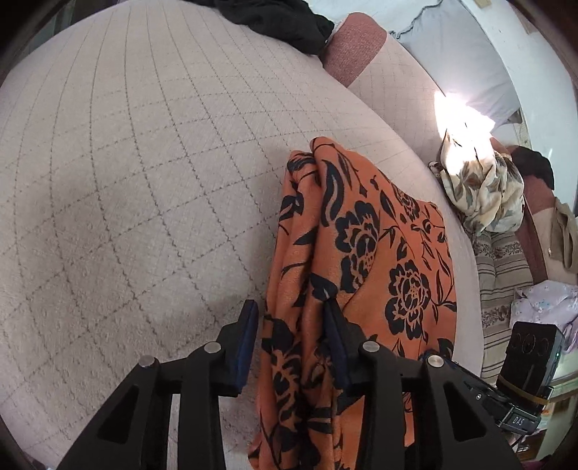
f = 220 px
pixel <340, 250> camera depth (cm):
13
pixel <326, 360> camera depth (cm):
11
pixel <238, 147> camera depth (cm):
17
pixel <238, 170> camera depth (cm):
16
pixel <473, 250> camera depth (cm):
69
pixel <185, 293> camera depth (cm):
11
